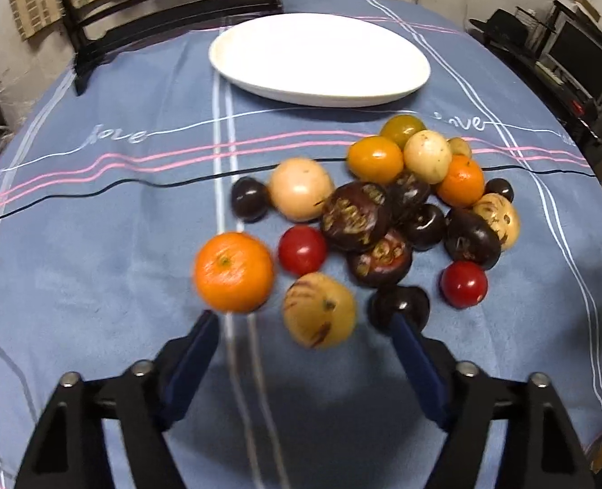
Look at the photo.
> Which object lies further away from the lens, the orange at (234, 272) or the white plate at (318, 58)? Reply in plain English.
Of the orange at (234, 272) and the white plate at (318, 58), the more distant from the viewpoint is the white plate.
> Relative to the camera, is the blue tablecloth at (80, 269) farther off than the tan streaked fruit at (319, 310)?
Yes
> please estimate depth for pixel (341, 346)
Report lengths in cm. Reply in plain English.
The distance from the camera to pixel (341, 346) is 15.0 cm.
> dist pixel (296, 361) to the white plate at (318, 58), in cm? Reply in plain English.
The real-world distance between pixel (296, 361) and the white plate at (318, 58) is approximately 32.8 cm.
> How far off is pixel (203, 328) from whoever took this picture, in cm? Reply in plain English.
From where the picture was taken, pixel (203, 328) is about 9.4 cm away.
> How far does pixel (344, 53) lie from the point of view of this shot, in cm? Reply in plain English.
Pixel (344, 53) sits 29.6 cm from the camera.
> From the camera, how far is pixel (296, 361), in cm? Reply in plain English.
Pixel (296, 361) sits 14.6 cm from the camera.
